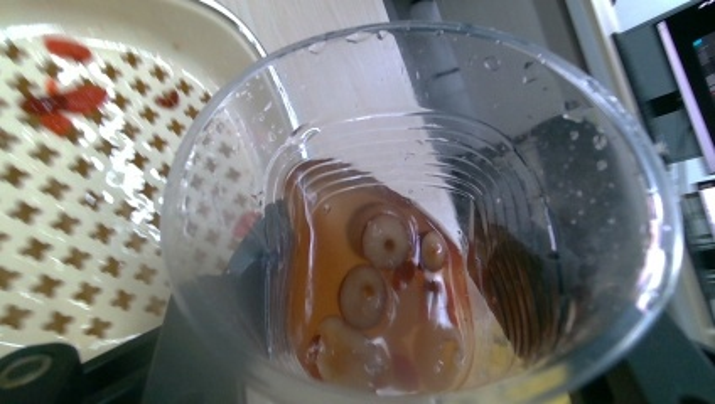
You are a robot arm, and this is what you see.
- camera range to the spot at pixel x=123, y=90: 150 mm
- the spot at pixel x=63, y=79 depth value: 137 mm
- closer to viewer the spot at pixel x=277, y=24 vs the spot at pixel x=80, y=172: The spot at pixel x=80, y=172
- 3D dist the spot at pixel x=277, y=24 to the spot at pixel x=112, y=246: 289 mm
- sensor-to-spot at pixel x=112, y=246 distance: 135 mm
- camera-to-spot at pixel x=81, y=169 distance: 134 mm
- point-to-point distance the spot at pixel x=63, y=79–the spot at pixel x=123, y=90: 20 mm
